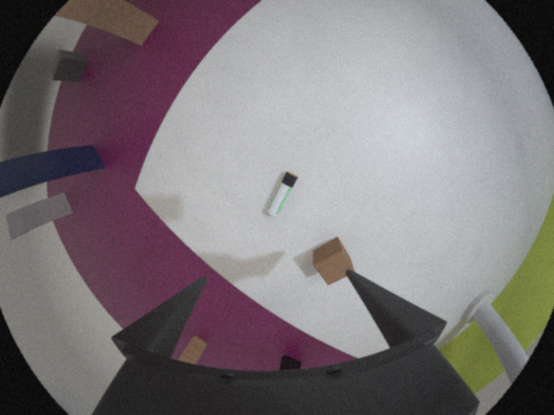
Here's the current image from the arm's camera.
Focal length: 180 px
Query: depth from camera for the spot at pixel <441, 271>
Use cm. No need to be exact.
Result: About 19cm from the camera.
Query: Quick one: depth of the battery near <281, 194>? Use cm. No need to be exact.
Result: Depth: 19cm.
Query: camera to the cube near <332, 261> distance pls
Use cm. No need to be exact.
Result: It's roughly 18cm from the lens.
Query: Is the spot at pixel <132, 73> in excess of 56cm from the lens? Return a boolean.
Result: True
Query: Give the 3D distance separating the spot at pixel <419, 193> and the battery near <281, 194>. Use cm. No need to be exact.
Result: 17cm
